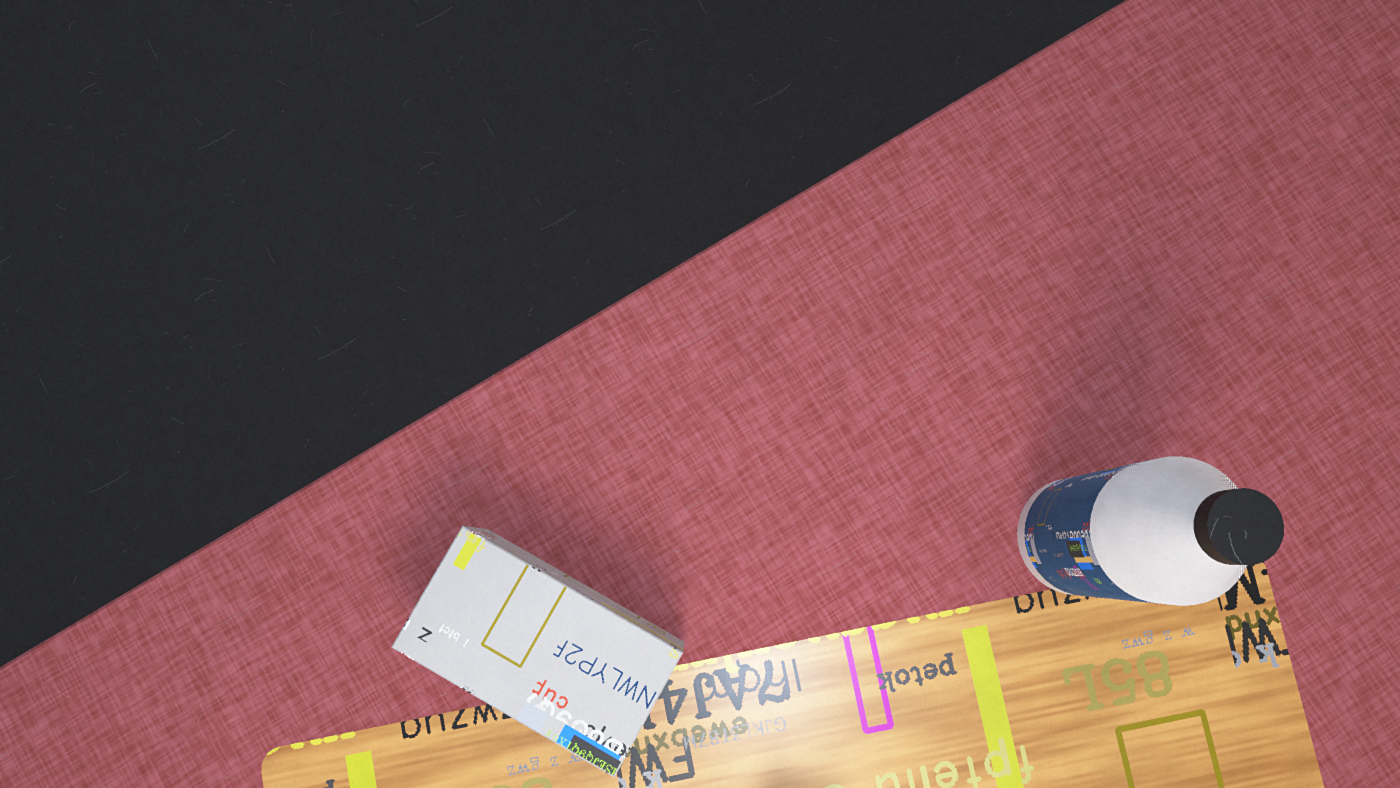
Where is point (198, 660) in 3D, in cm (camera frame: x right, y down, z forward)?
(-28.1, 14.9, 64.8)

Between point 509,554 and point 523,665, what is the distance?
0.055 m

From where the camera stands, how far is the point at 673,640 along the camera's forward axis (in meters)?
0.615

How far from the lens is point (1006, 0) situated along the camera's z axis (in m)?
1.710

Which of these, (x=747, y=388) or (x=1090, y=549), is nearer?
(x=1090, y=549)

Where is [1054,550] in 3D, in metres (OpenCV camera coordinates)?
(0.181, 0.080, 0.592)

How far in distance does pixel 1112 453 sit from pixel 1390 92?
0.922 ft

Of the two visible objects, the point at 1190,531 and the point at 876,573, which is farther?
the point at 876,573

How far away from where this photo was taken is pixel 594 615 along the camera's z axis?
0.578m

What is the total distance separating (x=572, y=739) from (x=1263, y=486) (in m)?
0.413

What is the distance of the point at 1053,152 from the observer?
0.690m

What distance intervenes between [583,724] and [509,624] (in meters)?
0.061

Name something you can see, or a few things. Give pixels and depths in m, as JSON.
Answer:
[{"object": "bottle", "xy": [1147, 532], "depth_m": 0.493}]

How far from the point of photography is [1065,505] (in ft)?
1.904

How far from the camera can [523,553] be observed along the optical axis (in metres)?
0.628

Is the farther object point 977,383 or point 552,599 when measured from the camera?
point 977,383

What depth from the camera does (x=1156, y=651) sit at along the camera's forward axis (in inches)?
25.53

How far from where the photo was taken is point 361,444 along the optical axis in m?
1.617
